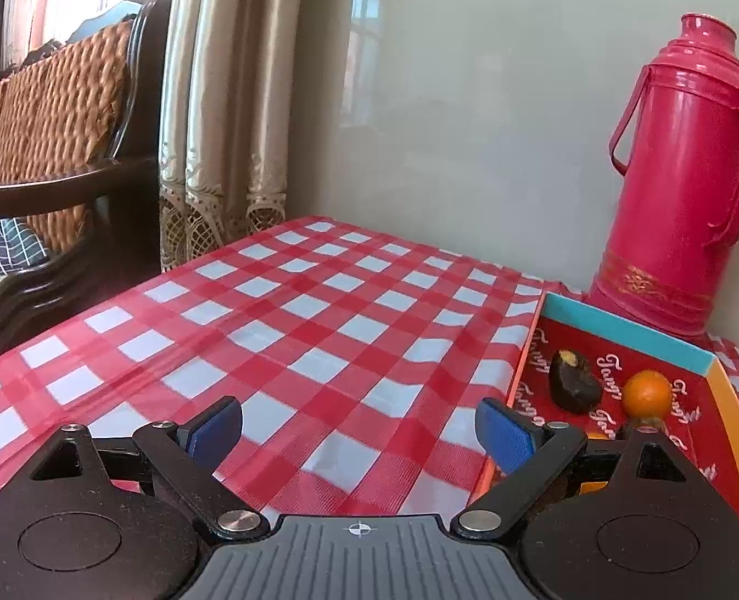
Q1. distance from camera to point 503,44?
A1. roughly 16.9 in

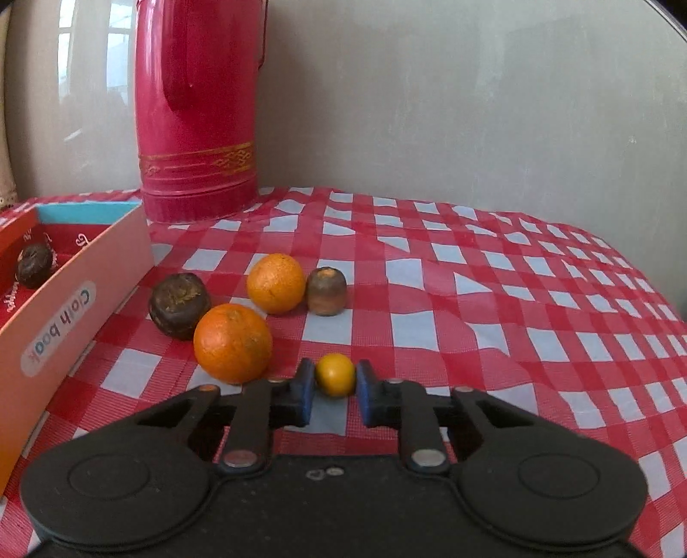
Q2. distance from camera to point 478,304?
A2. roughly 8.7 in

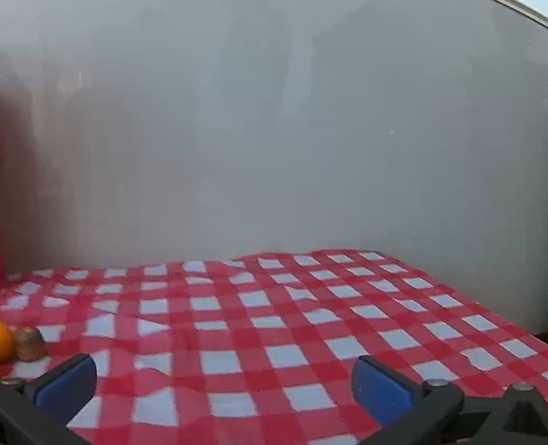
Q3. distance from camera to point 418,273?
A3. roughly 20.7 in

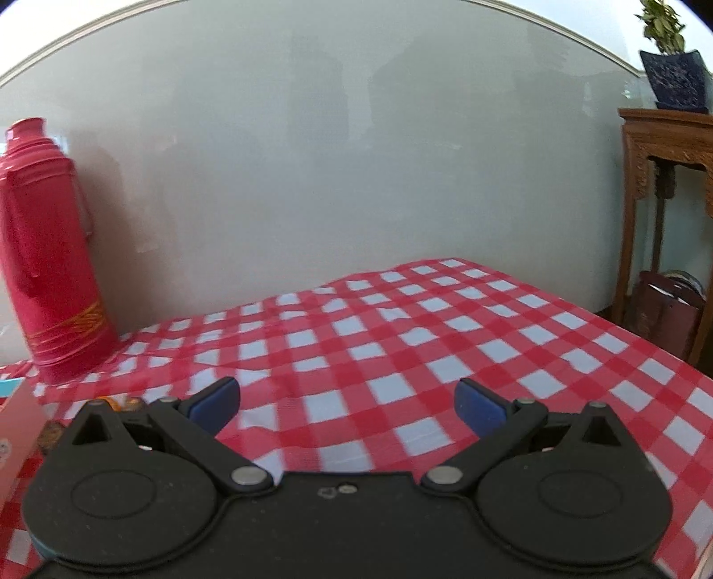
Q4. distance from camera to point 144,130?
A4. roughly 14.7 in

